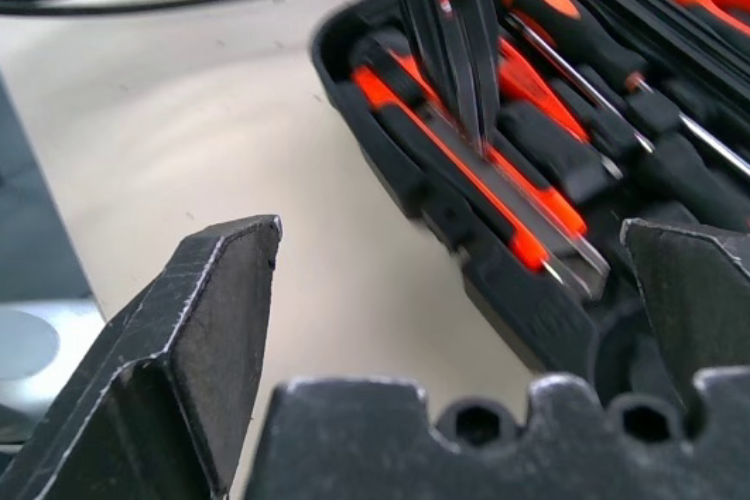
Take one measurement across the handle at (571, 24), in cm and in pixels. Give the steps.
True size ≈ 2.3 cm
Edge pixels: (554, 46), (585, 8)
Apparent size = sqrt((585 - 554)^2 + (46 - 8)^2) = 49 px
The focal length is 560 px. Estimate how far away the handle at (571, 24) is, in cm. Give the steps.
Distance = focal length * true size / apparent size = 560 * 2.3 / 49 = 26.3 cm
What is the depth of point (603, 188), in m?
0.218
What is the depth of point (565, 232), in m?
0.204
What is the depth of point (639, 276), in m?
0.101
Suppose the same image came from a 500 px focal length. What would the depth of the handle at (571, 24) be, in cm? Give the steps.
Distance = focal length * true size / apparent size = 500 * 2.3 / 49 = 23.5 cm
